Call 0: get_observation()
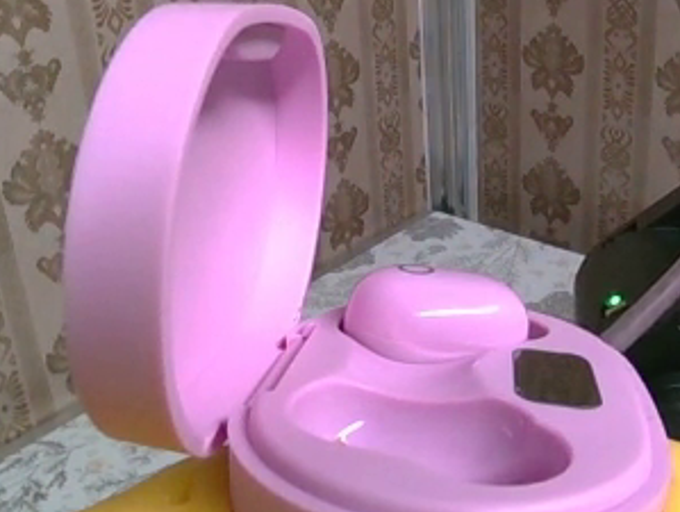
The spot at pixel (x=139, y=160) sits 6 cm from the camera.
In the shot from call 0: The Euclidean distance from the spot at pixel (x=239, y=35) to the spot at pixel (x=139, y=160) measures 2 cm.
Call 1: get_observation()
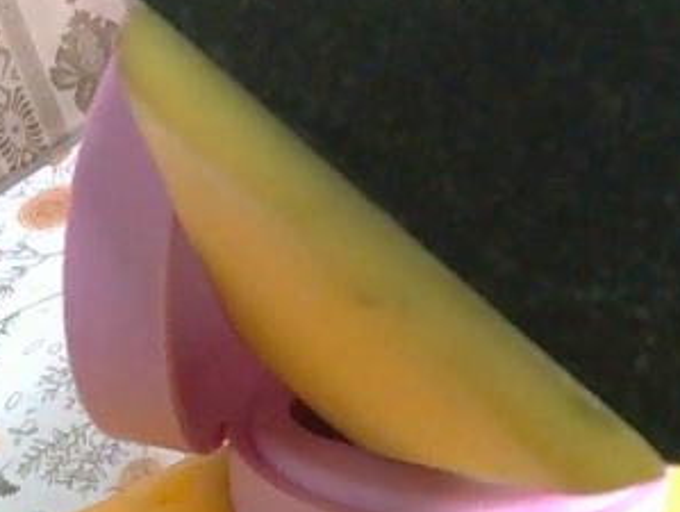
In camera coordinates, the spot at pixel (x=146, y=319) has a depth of 6 cm.
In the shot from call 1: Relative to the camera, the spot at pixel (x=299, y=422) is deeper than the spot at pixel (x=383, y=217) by 3 cm.
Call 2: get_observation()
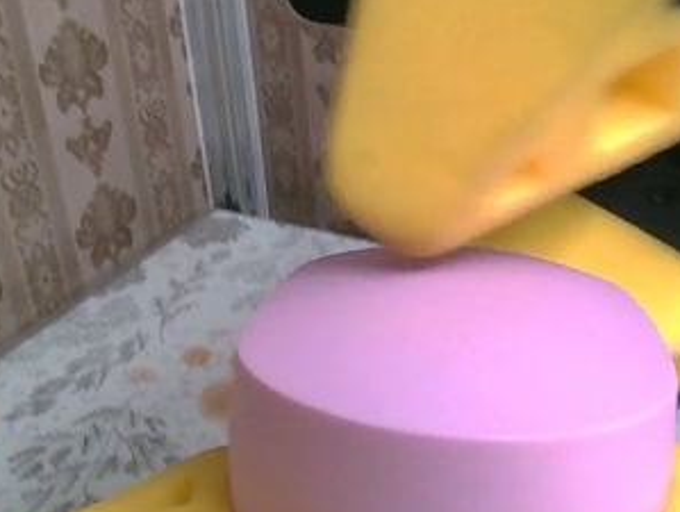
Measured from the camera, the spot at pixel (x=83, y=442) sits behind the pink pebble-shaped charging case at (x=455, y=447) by 49 cm.
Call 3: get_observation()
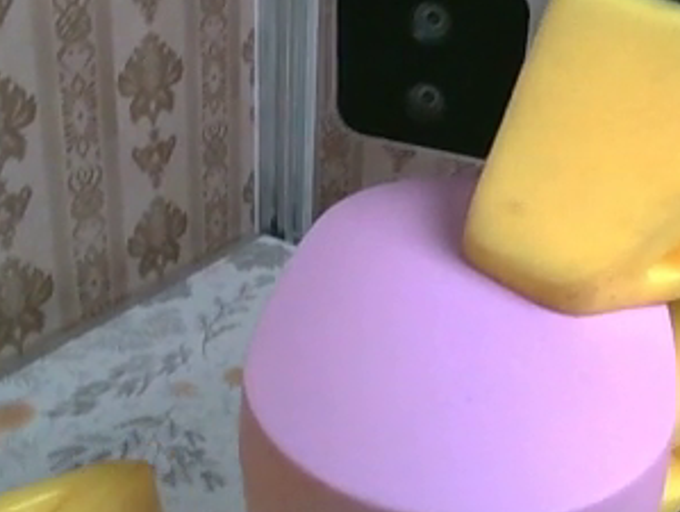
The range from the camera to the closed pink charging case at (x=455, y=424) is 7 cm.
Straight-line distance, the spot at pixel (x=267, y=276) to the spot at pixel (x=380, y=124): 57 cm.
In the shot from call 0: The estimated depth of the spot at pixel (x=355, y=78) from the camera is 83 cm.
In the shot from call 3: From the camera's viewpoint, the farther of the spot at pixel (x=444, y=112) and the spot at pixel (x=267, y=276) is the spot at pixel (x=267, y=276).
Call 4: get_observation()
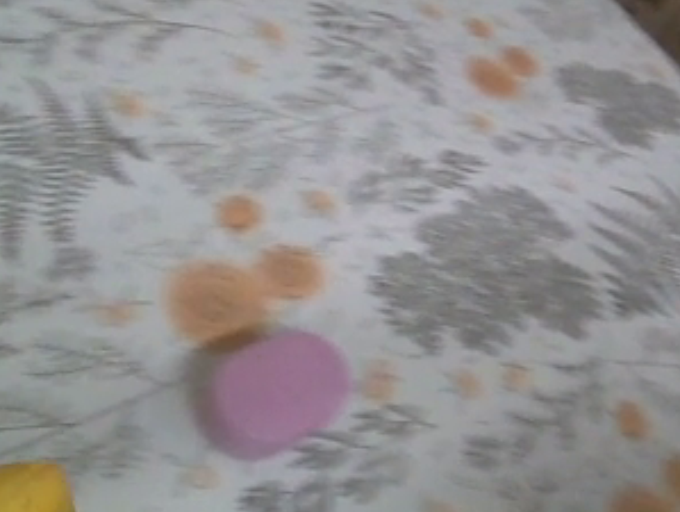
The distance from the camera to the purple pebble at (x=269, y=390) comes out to 35 cm.
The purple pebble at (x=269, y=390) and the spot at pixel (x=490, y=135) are 26 cm apart.
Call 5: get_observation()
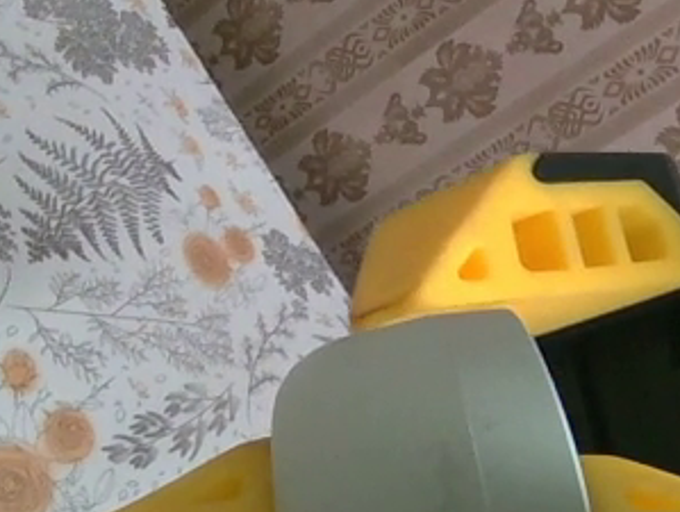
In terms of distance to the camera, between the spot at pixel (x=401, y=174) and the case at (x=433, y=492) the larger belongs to the spot at pixel (x=401, y=174).
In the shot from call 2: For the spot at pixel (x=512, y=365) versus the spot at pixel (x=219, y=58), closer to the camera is the spot at pixel (x=512, y=365).
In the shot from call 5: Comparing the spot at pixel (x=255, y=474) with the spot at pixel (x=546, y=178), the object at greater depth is the spot at pixel (x=546, y=178).
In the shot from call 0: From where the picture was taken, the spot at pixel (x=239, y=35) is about 8 cm away.
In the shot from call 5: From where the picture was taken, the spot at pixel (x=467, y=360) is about 8 cm away.
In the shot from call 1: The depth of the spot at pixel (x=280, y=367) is 6 cm.
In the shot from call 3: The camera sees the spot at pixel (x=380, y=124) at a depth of 19 cm.
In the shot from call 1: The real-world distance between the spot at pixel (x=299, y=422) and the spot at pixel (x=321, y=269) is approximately 3 cm.
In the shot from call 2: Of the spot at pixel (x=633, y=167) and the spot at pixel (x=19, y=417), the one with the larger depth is the spot at pixel (x=19, y=417).
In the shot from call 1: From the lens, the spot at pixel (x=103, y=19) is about 61 cm away.
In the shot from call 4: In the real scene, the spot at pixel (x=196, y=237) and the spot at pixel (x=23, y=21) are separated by 15 cm, point to point.
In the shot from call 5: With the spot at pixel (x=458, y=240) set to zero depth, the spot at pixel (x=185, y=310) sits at 43 cm.
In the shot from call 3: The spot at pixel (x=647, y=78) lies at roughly 8 cm from the camera.
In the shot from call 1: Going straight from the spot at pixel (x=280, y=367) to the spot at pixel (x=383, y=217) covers 2 cm.
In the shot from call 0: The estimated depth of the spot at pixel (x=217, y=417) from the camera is 8 cm.
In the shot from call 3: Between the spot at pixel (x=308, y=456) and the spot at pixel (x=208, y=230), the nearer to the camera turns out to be the spot at pixel (x=308, y=456).
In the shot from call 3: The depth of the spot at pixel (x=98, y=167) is 69 cm.
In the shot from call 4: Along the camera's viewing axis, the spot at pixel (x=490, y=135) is 55 cm out.
